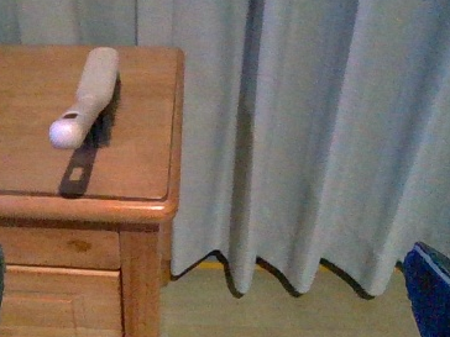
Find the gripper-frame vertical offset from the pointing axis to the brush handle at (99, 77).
Down 0.125m.

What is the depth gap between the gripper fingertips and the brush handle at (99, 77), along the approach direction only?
0.416m.

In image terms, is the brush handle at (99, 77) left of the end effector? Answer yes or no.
Yes.

